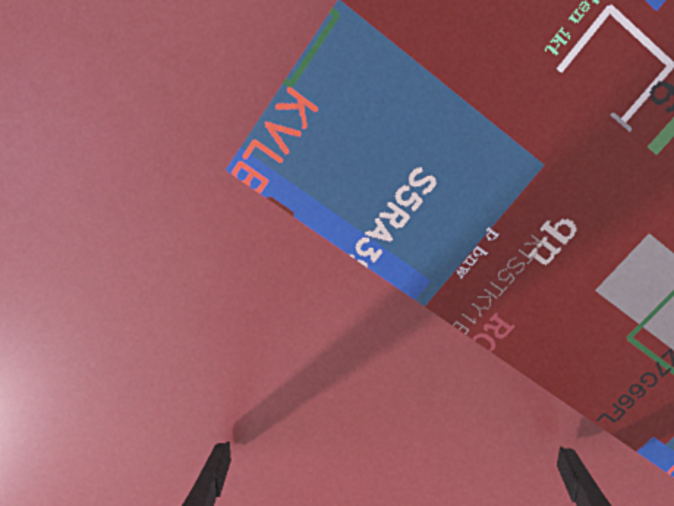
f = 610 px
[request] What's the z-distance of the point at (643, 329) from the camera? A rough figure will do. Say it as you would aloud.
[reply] Fifteen centimetres
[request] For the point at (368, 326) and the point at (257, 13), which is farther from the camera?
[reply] The point at (368, 326)
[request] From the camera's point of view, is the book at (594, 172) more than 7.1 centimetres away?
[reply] Yes
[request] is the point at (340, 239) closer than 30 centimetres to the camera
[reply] Yes
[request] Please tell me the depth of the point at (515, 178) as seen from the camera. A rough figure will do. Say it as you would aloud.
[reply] Fourteen centimetres
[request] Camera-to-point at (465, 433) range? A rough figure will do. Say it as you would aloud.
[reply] Eighteen centimetres
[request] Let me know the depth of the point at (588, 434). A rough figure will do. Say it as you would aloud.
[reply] Eighteen centimetres
